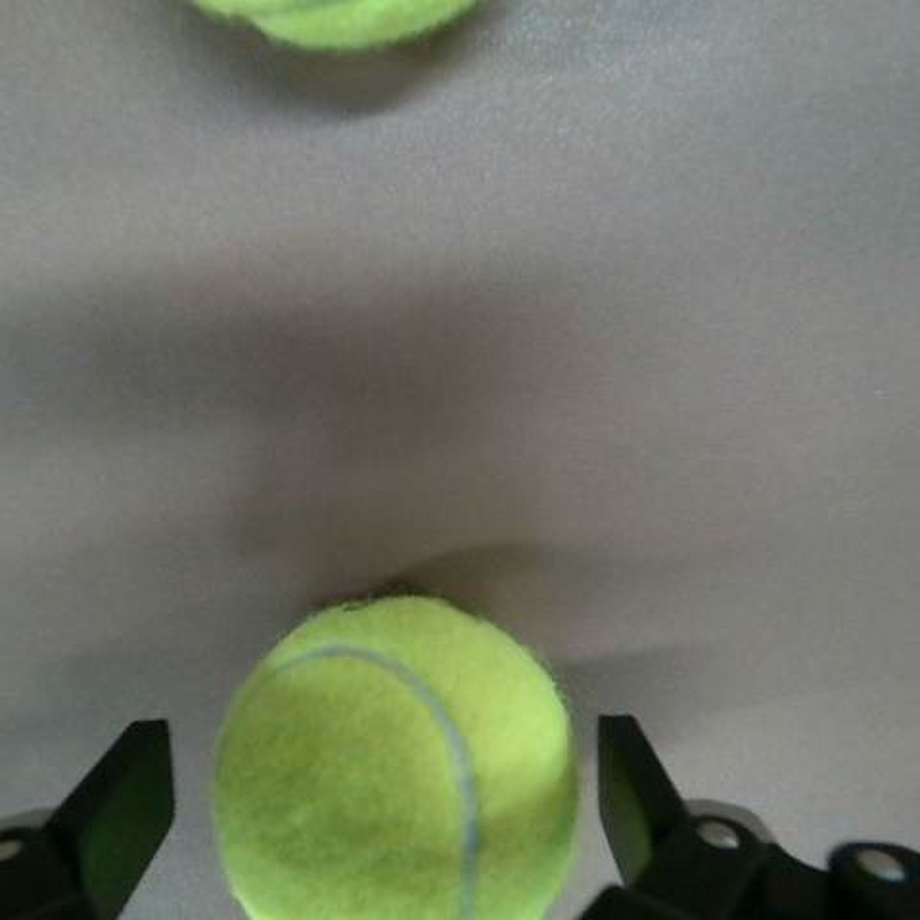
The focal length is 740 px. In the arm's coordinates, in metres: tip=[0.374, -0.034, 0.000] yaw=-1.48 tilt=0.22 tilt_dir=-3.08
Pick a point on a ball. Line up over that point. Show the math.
Ball: at (391, 758)
Going straight down, the gripper lands at: (386, 710)
Error right in the image ≈ 0.004 m
Error up in the image ≈ 0.030 m (measured in the arm's xy plane; from this camera angle, the point appears below the landing spot)
Image right, in the arm's axes = (cos(yaw), sin(yaw)) = (cos(-1.48), sin(-1.48)) = (0.091, -0.996)
Image up, in the arm's axes = (-sin(yaw), cos(yaw)) = (0.996, 0.091)
Move = error right × image right + error up × image up = 0.004 × (0.091, -0.996) + 0.030 × (0.996, 0.091) = (0.030, -0.001) m
Target = tip + move = (0.374, -0.034) + (0.030, -0.001) = (0.404, -0.035) m
Length of the move = √(0.030² + (-0.001)²) = 0.030 m
Already lined up (within 0.02 m)? 0.030 ≥ 0.02, so no
